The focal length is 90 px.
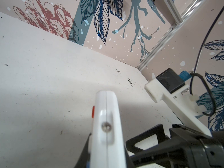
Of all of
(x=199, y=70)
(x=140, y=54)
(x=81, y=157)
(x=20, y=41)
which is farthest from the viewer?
(x=140, y=54)

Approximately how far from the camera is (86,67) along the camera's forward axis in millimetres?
387

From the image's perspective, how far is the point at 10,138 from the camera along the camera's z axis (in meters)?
0.131

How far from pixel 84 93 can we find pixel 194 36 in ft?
2.548

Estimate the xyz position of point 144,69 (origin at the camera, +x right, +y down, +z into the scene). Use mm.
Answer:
(288, -125, 890)

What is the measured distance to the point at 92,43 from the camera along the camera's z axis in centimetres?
56.5

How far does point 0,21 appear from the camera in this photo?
26.5 centimetres

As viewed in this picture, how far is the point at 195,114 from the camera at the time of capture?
139 mm

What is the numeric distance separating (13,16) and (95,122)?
547 millimetres

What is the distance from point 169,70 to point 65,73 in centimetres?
27.4

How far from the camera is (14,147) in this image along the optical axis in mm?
128

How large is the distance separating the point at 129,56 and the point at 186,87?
0.671m

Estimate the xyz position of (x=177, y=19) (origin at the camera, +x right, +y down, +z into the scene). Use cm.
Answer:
(43.3, -40.2, 66.3)

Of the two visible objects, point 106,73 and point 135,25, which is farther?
point 135,25

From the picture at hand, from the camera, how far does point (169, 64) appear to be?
74.1 cm

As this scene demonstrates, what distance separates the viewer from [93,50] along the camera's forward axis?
600 mm

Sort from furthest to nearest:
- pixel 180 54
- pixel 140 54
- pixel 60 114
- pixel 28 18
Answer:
1. pixel 140 54
2. pixel 180 54
3. pixel 28 18
4. pixel 60 114

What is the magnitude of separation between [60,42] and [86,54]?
4.95 inches

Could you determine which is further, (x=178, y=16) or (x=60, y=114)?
(x=178, y=16)

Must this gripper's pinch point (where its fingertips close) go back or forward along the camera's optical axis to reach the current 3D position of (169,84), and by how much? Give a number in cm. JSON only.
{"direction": "forward", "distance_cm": 5.0}

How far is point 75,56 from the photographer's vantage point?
1.302 ft

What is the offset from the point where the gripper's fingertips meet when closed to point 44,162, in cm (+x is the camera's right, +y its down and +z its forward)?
(-9.5, 6.4, 4.4)

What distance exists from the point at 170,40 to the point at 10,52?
0.912 meters

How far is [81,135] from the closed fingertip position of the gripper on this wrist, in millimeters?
130

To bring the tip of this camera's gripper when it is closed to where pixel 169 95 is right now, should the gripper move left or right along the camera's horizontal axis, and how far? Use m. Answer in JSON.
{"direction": "right", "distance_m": 0.090}

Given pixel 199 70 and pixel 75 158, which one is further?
pixel 199 70

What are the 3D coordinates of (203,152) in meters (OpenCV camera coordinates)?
(0.077, 0.054, 0.088)
